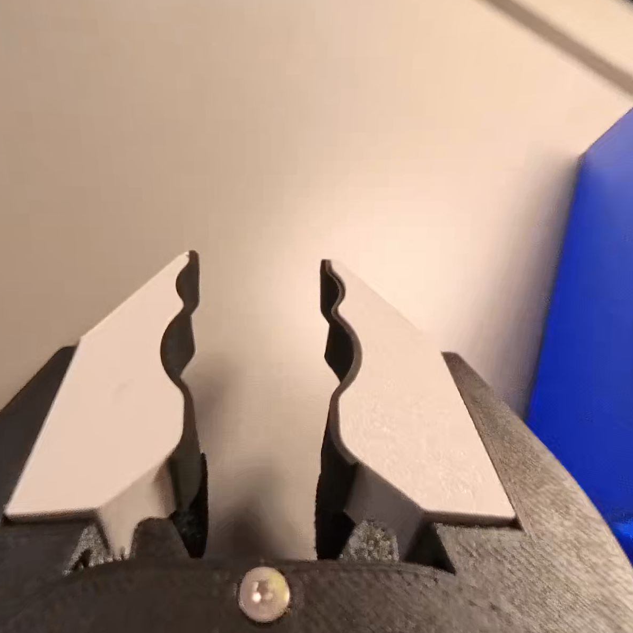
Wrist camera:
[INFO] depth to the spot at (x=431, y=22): 33.8 cm
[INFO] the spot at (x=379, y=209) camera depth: 23.8 cm
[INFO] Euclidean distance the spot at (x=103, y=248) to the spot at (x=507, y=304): 20.6 cm
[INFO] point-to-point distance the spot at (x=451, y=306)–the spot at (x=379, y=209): 6.4 cm
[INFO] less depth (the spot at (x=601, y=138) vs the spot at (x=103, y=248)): the spot at (x=103, y=248)
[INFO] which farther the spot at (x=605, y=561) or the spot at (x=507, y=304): the spot at (x=507, y=304)
